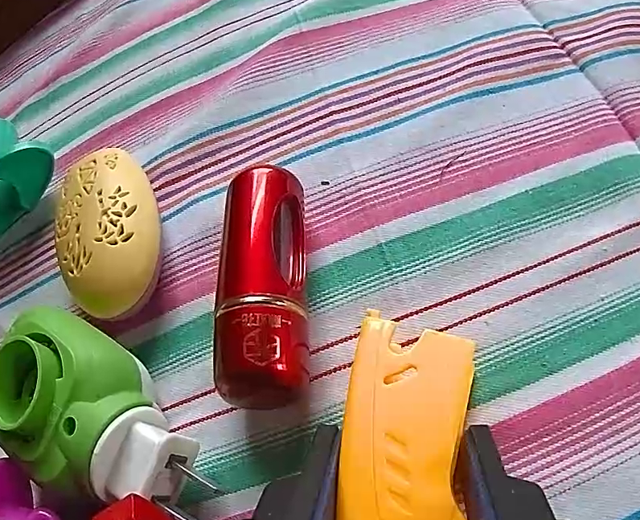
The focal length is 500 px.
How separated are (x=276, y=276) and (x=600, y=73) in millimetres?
147

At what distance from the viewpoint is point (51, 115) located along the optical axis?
0.800ft

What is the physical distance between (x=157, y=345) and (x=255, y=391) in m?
0.05

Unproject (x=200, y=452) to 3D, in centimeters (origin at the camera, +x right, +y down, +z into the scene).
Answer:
(-3.7, 5.6, 13.7)

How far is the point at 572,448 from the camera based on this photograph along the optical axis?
0.11 m

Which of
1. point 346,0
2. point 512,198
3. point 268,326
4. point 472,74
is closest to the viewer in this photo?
point 268,326

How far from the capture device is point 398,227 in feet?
0.51

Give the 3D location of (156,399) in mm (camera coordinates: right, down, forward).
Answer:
(-54, 43, 149)

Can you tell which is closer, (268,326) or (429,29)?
(268,326)

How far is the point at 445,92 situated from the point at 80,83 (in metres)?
0.20

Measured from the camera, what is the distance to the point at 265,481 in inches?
5.04

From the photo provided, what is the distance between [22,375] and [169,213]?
0.08 meters

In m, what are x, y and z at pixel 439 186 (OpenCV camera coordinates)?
(0.038, -0.024, 0.157)

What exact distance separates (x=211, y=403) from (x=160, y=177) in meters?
0.10

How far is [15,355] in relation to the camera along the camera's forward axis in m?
0.13

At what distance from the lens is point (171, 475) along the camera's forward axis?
120 millimetres

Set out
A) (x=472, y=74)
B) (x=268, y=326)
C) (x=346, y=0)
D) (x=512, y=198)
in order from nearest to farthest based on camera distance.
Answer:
(x=268, y=326) < (x=512, y=198) < (x=472, y=74) < (x=346, y=0)

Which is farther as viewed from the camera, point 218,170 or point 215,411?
point 218,170

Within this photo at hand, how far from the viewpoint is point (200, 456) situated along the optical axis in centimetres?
13.6

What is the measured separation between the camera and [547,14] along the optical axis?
18.5cm

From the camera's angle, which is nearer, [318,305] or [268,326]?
[268,326]

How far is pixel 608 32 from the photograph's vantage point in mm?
172

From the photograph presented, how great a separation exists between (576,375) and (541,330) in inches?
0.64
